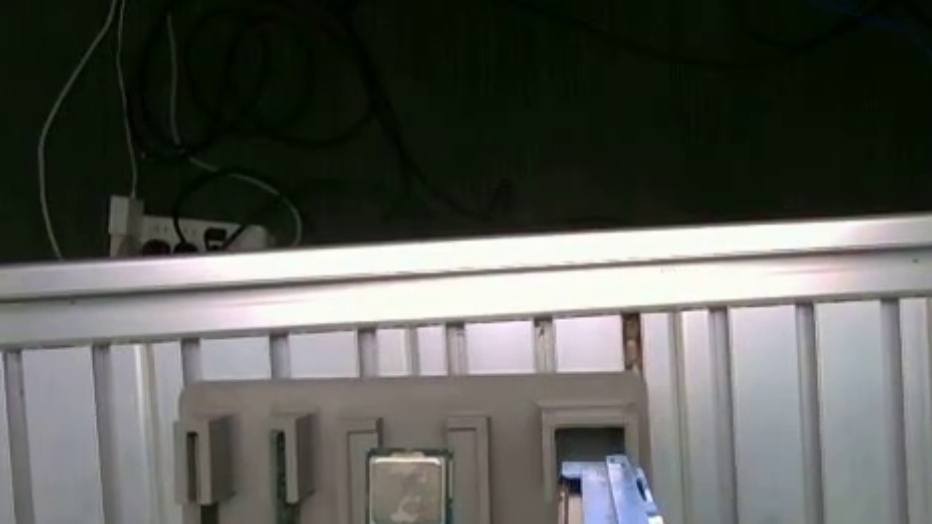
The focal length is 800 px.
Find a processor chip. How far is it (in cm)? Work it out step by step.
Pixel: (408, 490)
Endpoints: (368, 491), (448, 491)
Size in pixels = 448 − 368 = 80 px
Real size ≈ 3.4 cm
Depth = focal length × real size ÷ size in pixels = 800 × 3.4 ÷ 80 = 34.0 cm
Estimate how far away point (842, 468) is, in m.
0.36
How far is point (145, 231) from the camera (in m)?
1.15
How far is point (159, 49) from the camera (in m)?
1.16
